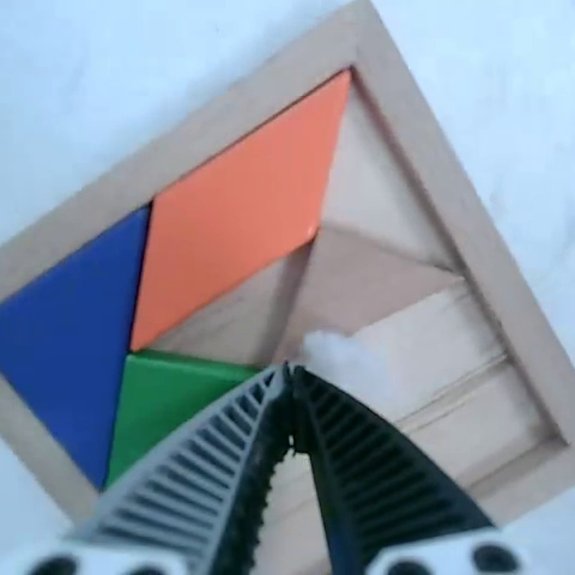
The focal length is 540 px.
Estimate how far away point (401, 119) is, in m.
0.122
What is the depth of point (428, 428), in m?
0.137
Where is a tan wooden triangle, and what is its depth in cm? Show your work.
Location: (359, 282)
Endpoints: (325, 227), (370, 322)
Size in the image = √((370 − 325)² + (322 − 227)²) = 105 px
Physical size ≈ 2.6 cm
Distance from the camera = focal length × physical size ÷ size in the image = 540 × 2.6 ÷ 105 = 13.4 cm
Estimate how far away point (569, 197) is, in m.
0.130
